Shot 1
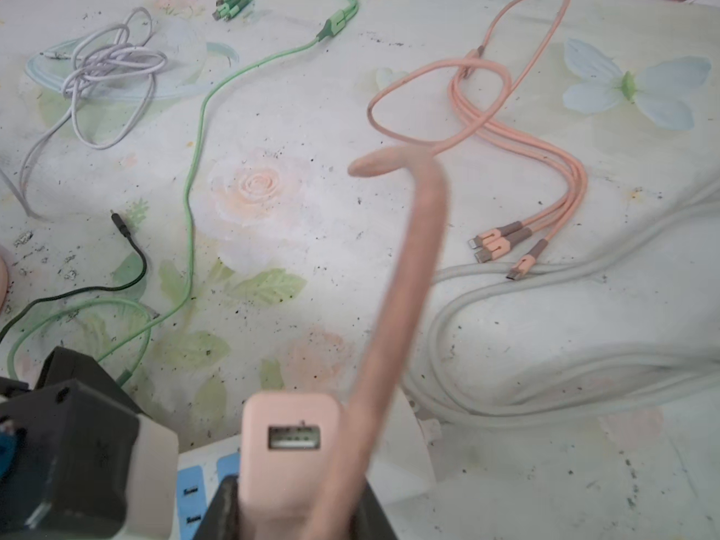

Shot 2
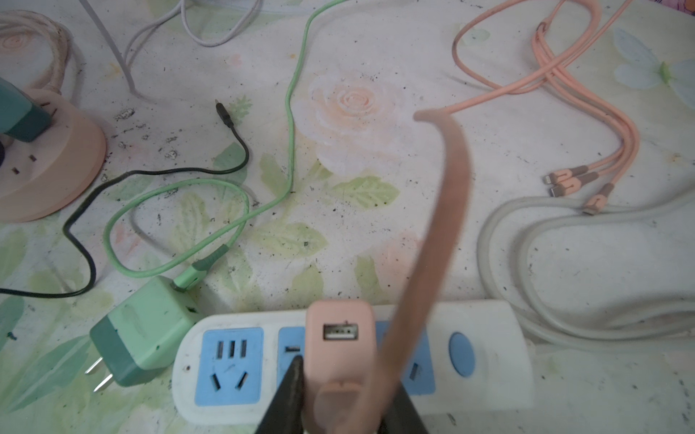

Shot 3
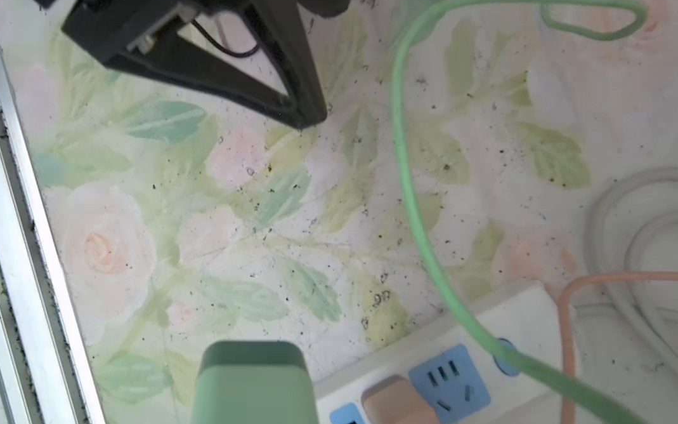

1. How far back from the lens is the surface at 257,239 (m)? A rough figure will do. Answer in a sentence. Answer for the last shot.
The range from the camera to the surface at 257,239 is 0.26 meters.
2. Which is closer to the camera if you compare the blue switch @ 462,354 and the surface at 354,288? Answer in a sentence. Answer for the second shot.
In the depth comparison of the blue switch @ 462,354 and the surface at 354,288, the closer one is the blue switch @ 462,354.
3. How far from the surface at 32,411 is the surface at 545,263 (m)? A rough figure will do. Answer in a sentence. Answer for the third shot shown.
The actual distance between the surface at 545,263 and the surface at 32,411 is close to 0.33 meters.
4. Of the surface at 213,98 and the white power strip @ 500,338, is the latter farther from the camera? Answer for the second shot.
no
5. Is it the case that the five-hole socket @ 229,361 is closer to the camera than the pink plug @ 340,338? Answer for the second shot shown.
no
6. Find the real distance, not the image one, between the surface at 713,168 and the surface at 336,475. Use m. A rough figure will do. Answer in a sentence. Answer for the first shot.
The surface at 713,168 and the surface at 336,475 are 0.35 meters apart.
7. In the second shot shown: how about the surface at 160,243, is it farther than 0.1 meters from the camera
yes
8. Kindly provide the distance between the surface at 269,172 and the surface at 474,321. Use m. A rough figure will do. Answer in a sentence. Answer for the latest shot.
The Euclidean distance from the surface at 269,172 to the surface at 474,321 measures 0.14 meters.
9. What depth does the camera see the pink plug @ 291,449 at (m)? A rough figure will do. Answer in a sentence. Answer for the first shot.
The camera sees the pink plug @ 291,449 at a depth of 0.08 meters.
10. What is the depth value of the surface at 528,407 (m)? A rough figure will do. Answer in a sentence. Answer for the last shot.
The camera is separated from the surface at 528,407 by 0.28 meters.
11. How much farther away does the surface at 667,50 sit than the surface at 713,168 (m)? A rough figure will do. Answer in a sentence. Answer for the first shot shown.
Taking the surface at 713,168 as the reference, the surface at 667,50 is farther away by 0.06 meters.
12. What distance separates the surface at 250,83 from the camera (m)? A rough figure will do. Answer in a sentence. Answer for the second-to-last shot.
The surface at 250,83 sits 0.24 meters from the camera.
